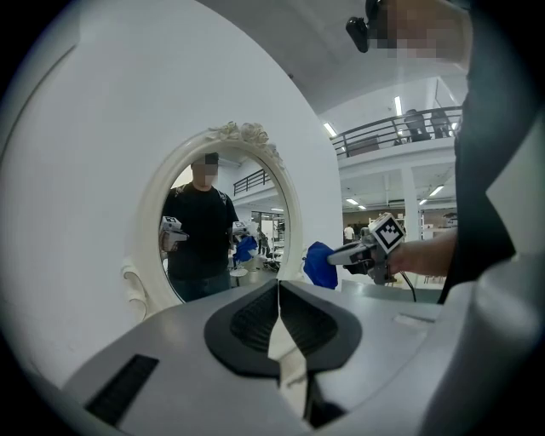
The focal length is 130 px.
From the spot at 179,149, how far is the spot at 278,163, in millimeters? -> approx. 335 millimeters
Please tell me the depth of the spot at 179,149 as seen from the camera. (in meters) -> approx. 0.243 meters
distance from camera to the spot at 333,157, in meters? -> approx. 1.103 meters
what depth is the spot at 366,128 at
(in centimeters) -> approx. 236.6 centimeters
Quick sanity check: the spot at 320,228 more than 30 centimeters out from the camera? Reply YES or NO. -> YES
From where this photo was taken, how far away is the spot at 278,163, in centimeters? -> approx. 47.1 centimeters
